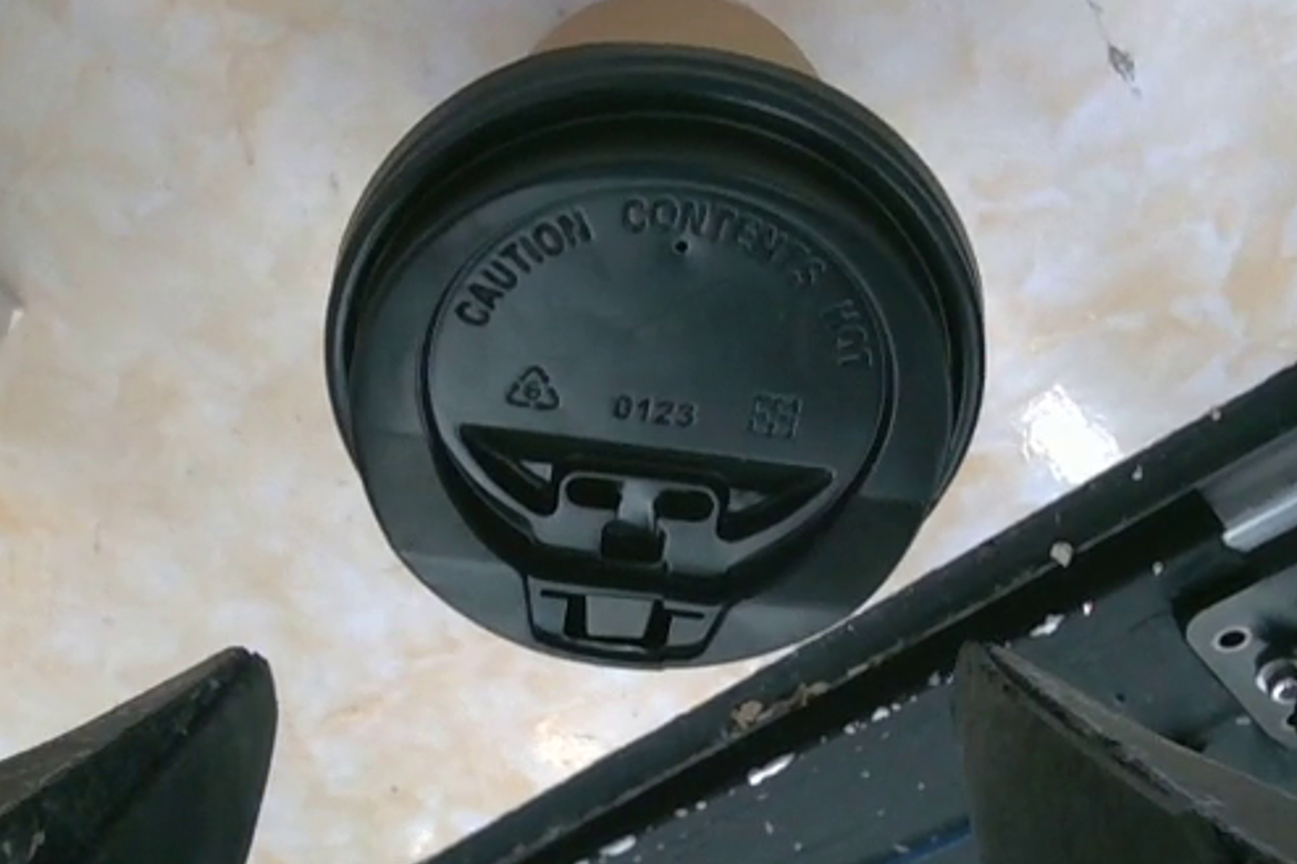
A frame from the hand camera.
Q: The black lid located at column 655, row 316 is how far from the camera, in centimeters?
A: Around 14 cm.
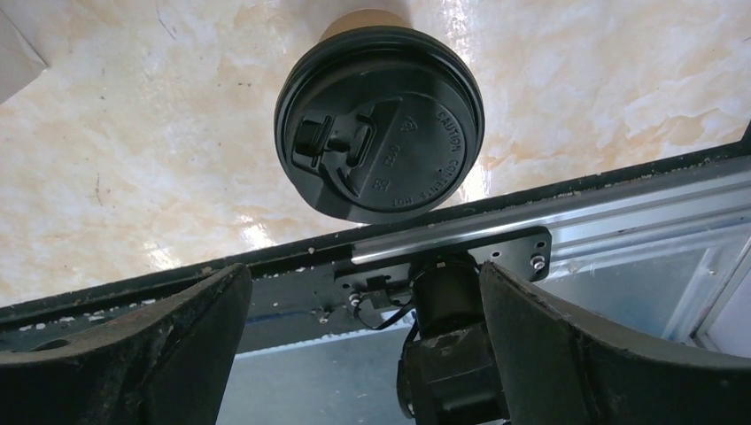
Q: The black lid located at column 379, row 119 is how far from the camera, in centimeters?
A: Around 15 cm.
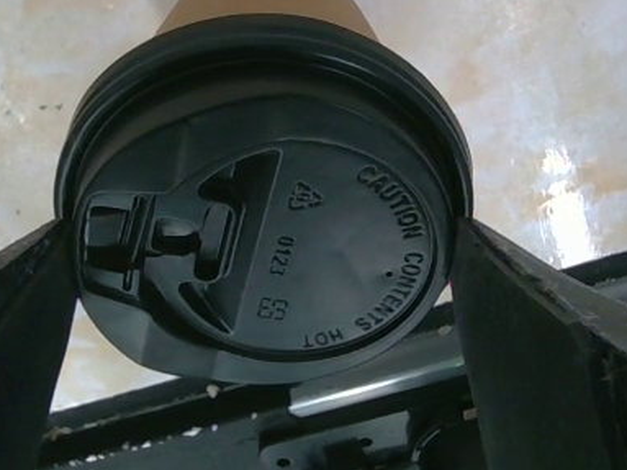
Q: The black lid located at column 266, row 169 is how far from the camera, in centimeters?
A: Around 13 cm.
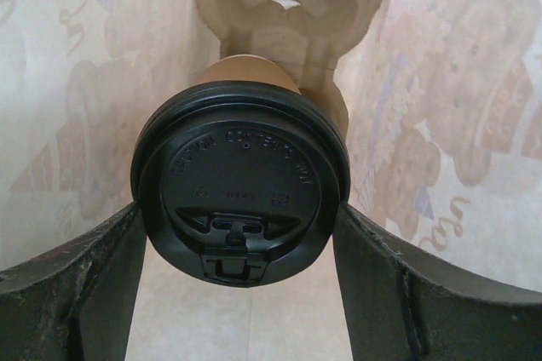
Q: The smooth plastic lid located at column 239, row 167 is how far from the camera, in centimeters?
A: Around 13 cm.
